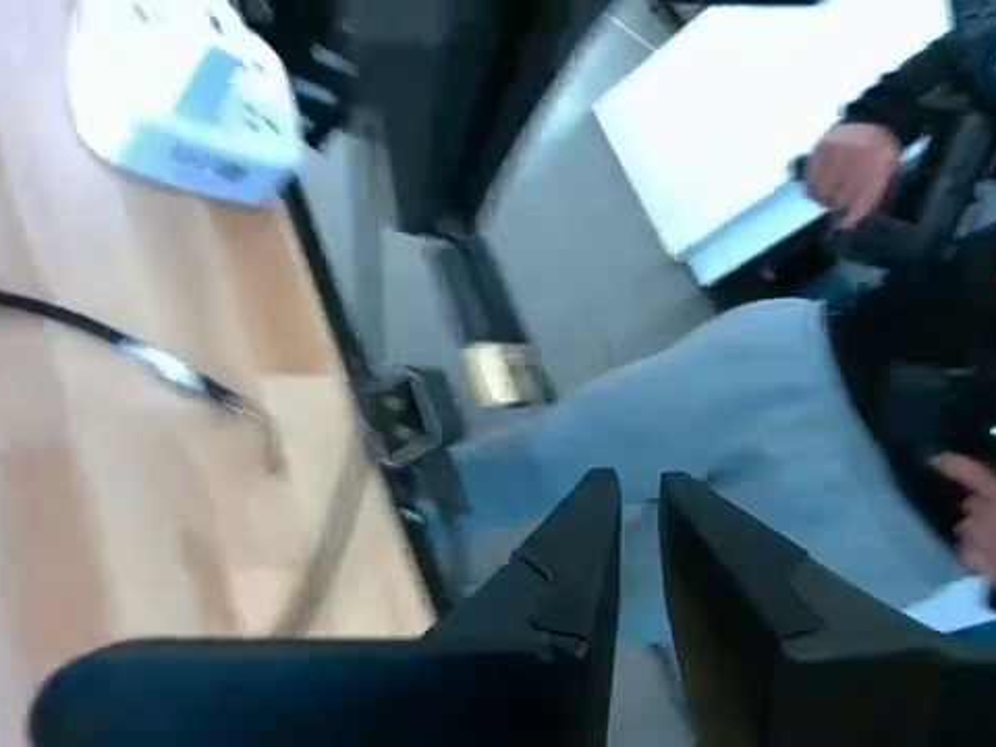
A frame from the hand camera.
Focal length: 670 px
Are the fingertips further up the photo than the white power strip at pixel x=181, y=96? no
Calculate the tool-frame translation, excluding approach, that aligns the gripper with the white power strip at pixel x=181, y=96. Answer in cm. left 20.9 centimeters; up 7.5 centimeters
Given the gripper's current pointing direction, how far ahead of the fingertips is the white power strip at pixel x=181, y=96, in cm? 26.3 centimeters
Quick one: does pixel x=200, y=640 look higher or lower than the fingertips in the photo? lower
